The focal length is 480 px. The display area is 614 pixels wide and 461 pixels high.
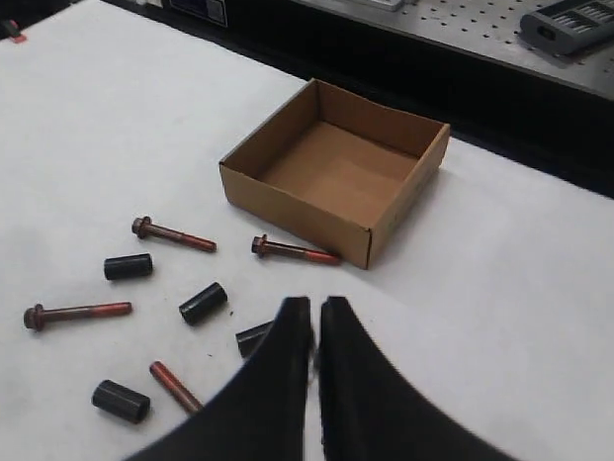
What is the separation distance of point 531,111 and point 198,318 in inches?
15.27

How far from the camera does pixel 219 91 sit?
562 millimetres

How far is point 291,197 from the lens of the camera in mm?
384

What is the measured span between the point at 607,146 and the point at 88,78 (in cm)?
57.9

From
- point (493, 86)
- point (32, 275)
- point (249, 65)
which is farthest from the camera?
point (249, 65)

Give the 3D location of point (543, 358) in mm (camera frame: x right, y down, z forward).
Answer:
(166, 90, 348)

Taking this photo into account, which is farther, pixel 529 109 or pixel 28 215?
pixel 529 109

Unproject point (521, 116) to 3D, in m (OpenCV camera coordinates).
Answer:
(0.225, -0.120, 0.506)

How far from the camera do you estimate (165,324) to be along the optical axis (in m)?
0.368

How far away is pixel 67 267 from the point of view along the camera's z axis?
0.404 metres

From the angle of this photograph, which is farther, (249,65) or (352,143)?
(249,65)

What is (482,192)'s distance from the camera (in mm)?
450

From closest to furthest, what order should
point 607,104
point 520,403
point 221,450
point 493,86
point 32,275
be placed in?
point 221,450 → point 520,403 → point 32,275 → point 607,104 → point 493,86

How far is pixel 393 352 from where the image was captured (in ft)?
1.154

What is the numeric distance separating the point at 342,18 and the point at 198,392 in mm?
439

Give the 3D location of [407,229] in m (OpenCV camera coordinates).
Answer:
(0.088, -0.001, 0.423)

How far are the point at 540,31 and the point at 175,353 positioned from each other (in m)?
0.470

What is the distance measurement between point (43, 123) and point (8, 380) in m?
0.301

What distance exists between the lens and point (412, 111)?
0.557 m

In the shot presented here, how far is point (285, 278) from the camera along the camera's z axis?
1.290 feet

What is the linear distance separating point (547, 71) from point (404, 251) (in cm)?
24.0

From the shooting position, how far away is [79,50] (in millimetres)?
626

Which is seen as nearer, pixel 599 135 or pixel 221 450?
pixel 221 450
